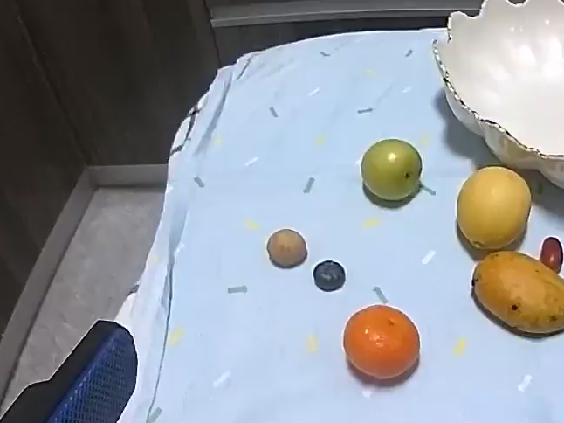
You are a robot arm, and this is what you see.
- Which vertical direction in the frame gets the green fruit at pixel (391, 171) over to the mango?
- down
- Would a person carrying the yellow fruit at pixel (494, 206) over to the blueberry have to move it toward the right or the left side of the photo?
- left
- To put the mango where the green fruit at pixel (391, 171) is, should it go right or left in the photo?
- left
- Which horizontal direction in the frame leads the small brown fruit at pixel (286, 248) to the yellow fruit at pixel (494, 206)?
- right
